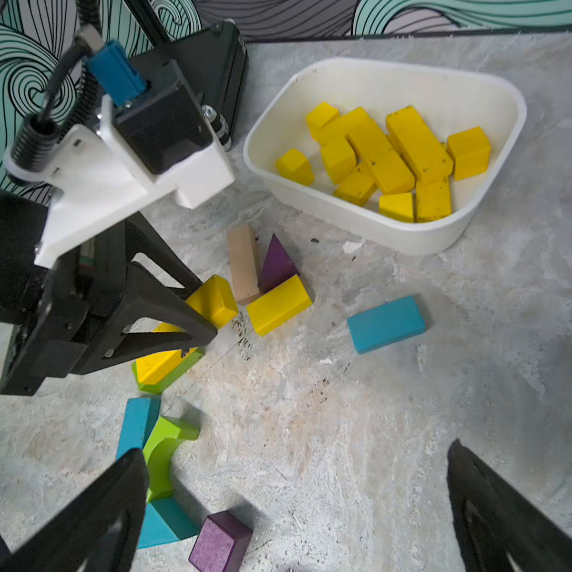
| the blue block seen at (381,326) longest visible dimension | 60 millimetres |
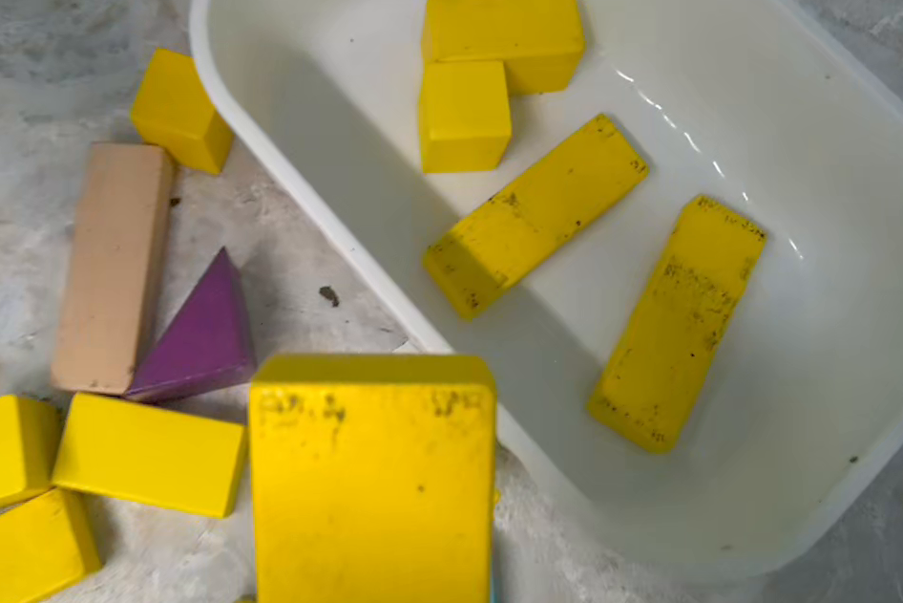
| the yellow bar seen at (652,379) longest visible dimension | 94 millimetres |
